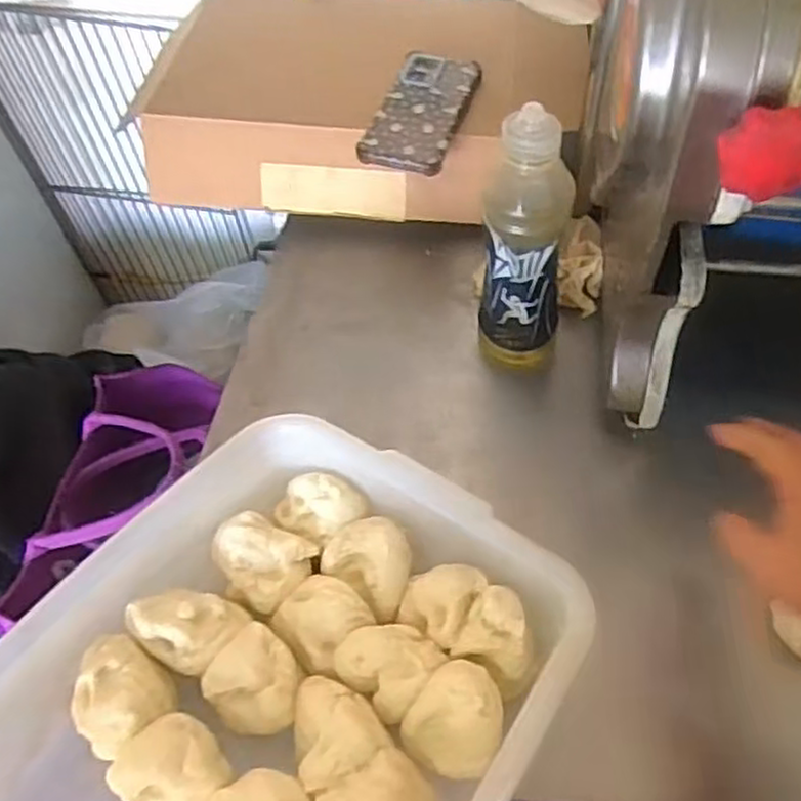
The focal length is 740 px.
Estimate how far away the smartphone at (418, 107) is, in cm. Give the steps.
Edges: (444, 57), (393, 169)
Real span parallel to the image plane ≈ 11.7 cm
Span in pixels = √((444 - 393)² + (169 - 57)²) = 123 px
Distance from the camera = focal length × real span / span in pixels = 740 × 11.7 / 123 = 70.4 cm
